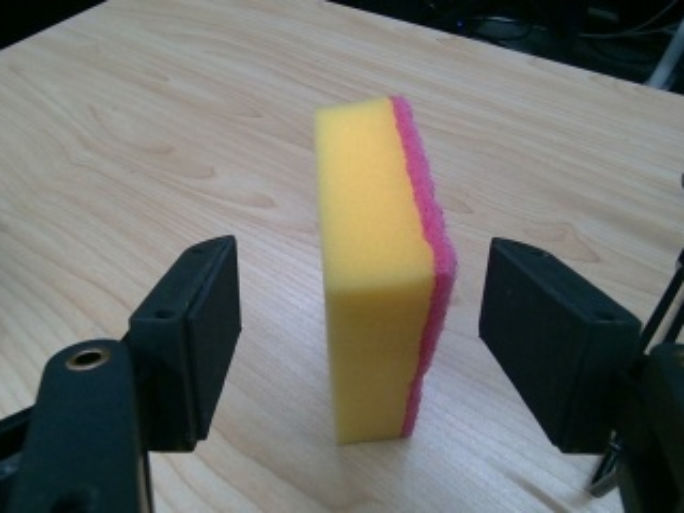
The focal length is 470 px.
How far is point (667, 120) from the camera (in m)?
0.298
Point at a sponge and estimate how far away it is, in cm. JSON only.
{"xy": [375, 266], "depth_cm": 10.2}
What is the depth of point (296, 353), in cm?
21.0
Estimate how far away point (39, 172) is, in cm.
30.8
